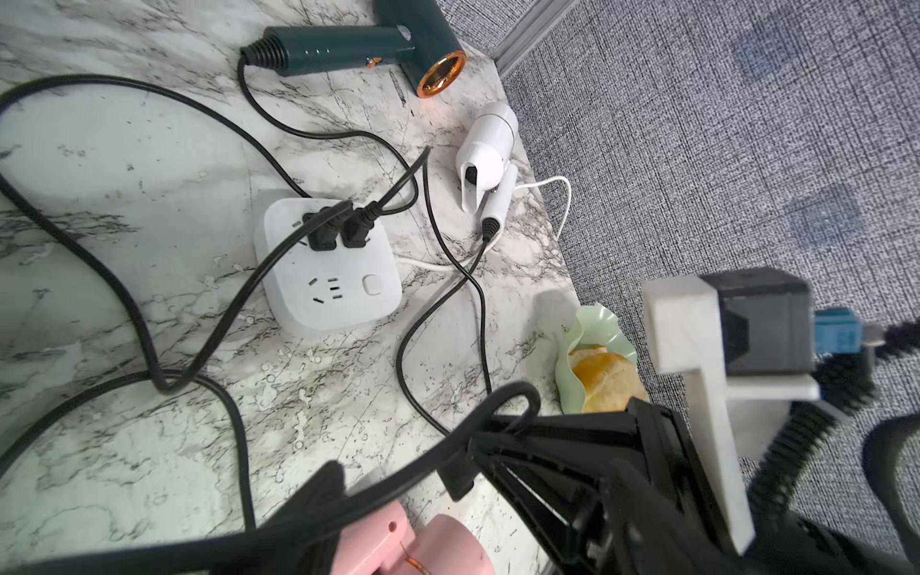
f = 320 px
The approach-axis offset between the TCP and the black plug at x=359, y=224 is 17.3 centimeters.
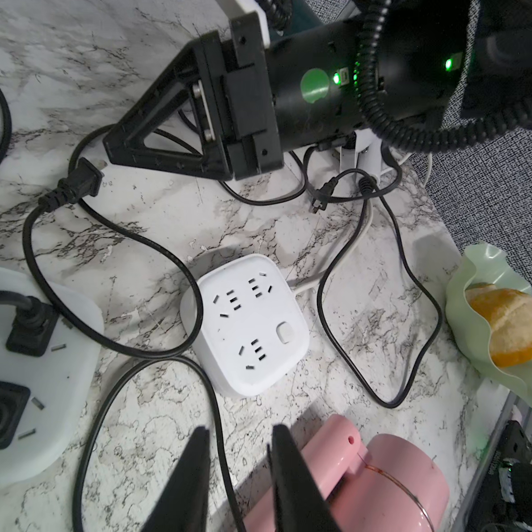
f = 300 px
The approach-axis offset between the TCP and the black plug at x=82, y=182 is 15.5 centimeters.
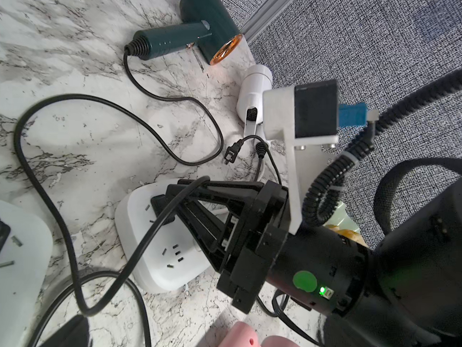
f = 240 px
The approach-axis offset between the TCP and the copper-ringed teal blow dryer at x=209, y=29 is 42.0 centimeters.
